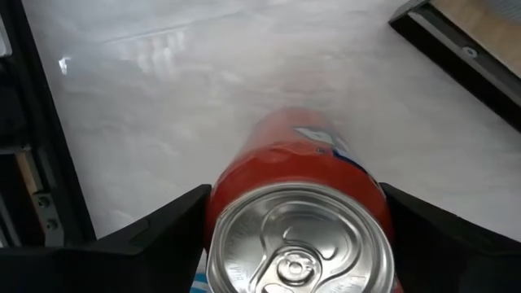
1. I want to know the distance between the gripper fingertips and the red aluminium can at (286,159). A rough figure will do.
4 cm
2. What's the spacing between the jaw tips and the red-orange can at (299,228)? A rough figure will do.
3 cm
